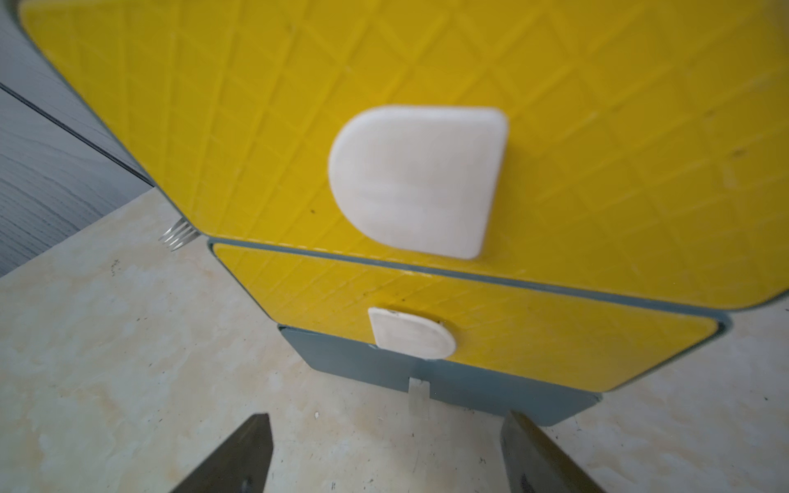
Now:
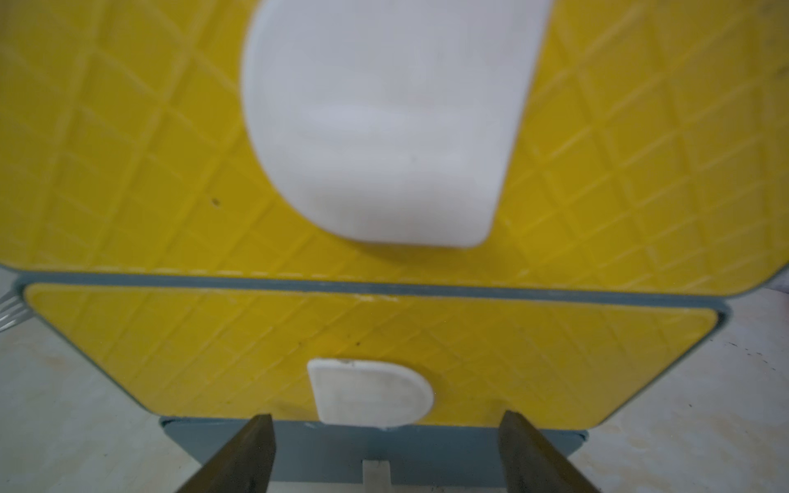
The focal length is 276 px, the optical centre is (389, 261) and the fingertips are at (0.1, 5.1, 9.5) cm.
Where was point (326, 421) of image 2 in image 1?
[381, 346]
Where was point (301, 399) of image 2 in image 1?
[364, 329]
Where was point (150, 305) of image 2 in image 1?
[275, 261]
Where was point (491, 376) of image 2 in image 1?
[506, 337]
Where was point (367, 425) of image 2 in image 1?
[410, 354]
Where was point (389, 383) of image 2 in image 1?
[422, 331]
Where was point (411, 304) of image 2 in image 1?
[440, 280]
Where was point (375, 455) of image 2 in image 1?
[420, 375]
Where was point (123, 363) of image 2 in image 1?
[260, 290]
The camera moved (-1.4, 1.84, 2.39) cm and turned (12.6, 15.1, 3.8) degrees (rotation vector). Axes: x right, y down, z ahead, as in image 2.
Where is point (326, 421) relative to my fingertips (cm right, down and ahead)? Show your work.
Same point in image 1: (381, 346)
Lens distortion: small, but non-square pixels can throw off triangulation
Depth by eye ≈ 11.3 cm
Right of the camera ≈ -2.6 cm
Down from the camera ≈ 6.1 cm
From the fingertips = (right, down, depth) - fingertips = (-2.6, 6.1, 11.3) - (0.1, 5.1, 9.5) = (-2.7, 1.0, 1.8) cm
Between the fingers? maybe
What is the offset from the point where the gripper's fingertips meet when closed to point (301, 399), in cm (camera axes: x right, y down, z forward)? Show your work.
Same point in image 1: (364, 329)
Lens distortion: small, but non-square pixels can throw off triangulation
Depth by eye ≈ 11.1 cm
Right of the camera ≈ -3.5 cm
Down from the camera ≈ 5.1 cm
From the fingertips = (right, down, depth) - fingertips = (-3.5, 5.1, 11.1) - (0.1, 5.1, 9.5) = (-3.6, 0.0, 1.6) cm
Between the fingers? maybe
